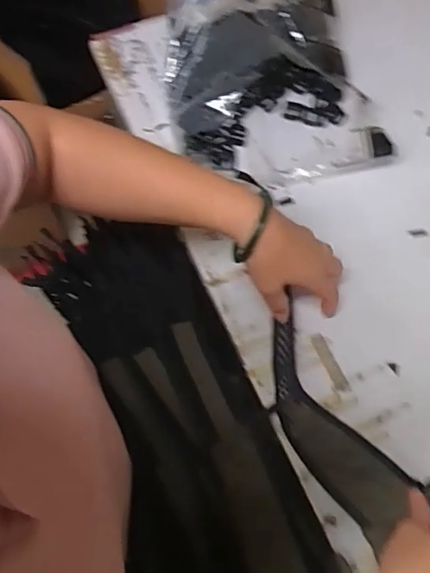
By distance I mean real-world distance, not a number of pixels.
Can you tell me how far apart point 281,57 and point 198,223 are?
1.037 ft

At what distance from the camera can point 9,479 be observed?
0.911 ft

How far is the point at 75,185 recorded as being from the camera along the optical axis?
0.435 m

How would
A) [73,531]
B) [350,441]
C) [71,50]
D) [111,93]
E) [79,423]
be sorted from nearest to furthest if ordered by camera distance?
1. [73,531]
2. [79,423]
3. [350,441]
4. [111,93]
5. [71,50]

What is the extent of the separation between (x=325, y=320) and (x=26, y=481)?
37.4cm

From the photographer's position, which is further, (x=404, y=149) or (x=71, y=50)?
(x=71, y=50)

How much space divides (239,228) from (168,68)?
1.203ft

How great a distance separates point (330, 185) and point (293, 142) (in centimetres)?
8.2

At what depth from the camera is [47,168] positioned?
0.428 m

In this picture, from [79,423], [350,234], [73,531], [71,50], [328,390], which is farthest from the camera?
[71,50]

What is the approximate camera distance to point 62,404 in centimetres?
35.4

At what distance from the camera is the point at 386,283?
0.596m

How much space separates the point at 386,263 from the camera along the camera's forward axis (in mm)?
605

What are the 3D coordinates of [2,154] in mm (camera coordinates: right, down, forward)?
(-155, -96, 372)

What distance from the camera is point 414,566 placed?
0.406 meters

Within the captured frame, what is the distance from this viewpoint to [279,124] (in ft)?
2.259

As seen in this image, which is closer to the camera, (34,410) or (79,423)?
(34,410)

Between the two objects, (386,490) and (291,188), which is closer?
(386,490)

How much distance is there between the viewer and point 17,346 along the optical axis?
1.089 ft

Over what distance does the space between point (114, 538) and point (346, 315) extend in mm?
338

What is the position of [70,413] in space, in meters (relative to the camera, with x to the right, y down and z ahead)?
(-0.101, 0.089, 0.359)

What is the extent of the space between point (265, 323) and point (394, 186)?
0.243 metres

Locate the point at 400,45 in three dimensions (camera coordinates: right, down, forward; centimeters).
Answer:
(26.3, -34.3, 73.4)
